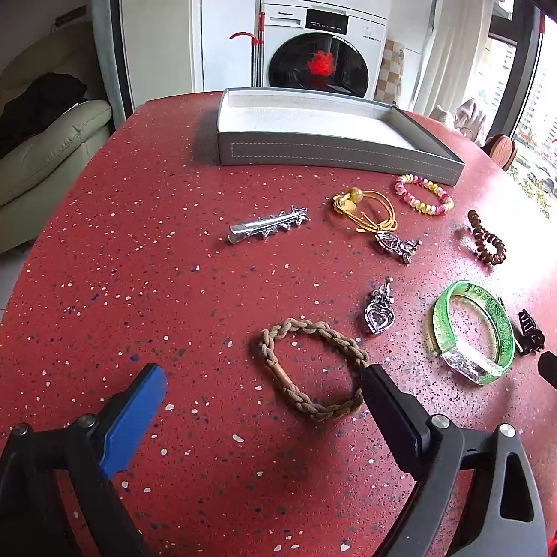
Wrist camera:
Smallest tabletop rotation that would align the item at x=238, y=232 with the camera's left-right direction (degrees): 33 degrees
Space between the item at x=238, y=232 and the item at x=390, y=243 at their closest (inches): 2.0 inches
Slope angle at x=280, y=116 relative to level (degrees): 0 degrees
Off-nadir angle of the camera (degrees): 37 degrees
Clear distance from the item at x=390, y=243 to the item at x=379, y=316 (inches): 1.4 inches
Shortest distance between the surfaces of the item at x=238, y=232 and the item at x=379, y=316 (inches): 2.8 inches
